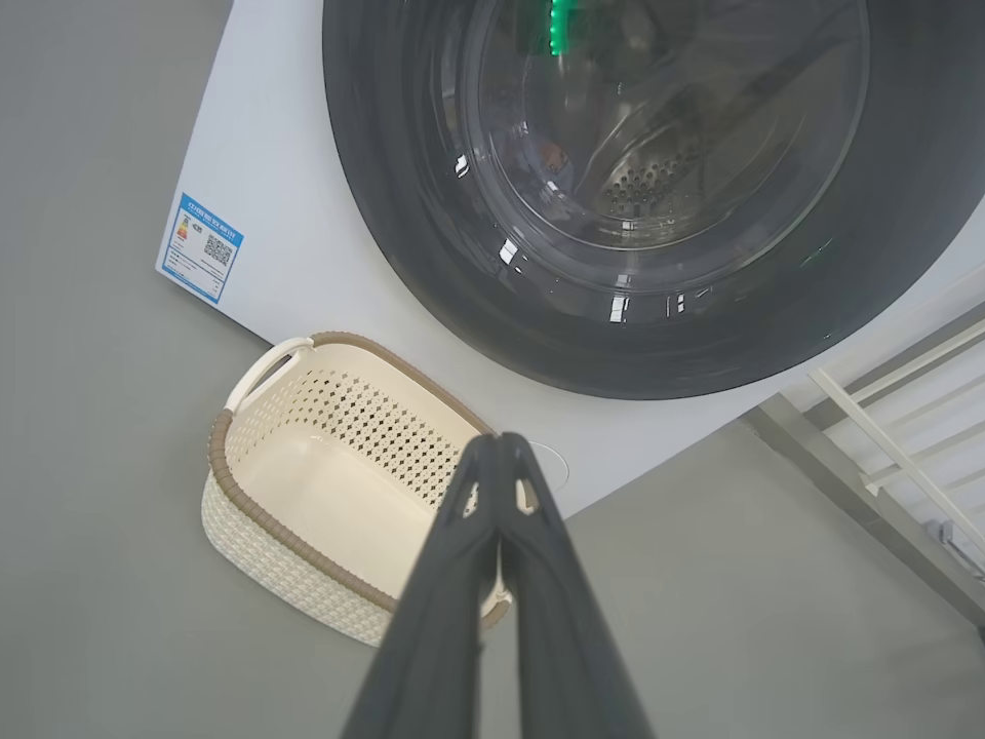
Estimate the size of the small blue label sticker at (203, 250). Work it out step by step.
Real size ≈ 7.3 cm
Opposite edges: (168, 236), (233, 262)
Apparent size = √((233 − 168)² + (262 − 236)²) = 70 px
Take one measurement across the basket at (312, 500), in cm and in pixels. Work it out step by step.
Real size ≈ 23.6 cm
Opposite edges: (267, 588), (390, 352)
Apparent size = √((390 − 267)² + (588 − 352)²) = 266 px
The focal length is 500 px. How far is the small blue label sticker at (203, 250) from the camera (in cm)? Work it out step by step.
Distance = focal length × real size ÷ apparent size = 500 × 7.3 ÷ 70 = 52.1 cm
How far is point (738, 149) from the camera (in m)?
0.388
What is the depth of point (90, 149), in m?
0.579
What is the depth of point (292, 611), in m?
0.426
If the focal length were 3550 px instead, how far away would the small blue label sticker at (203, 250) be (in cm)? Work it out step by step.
Distance = focal length × real size ÷ apparent size = 3550 × 7.3 ÷ 70 = 370.2 cm
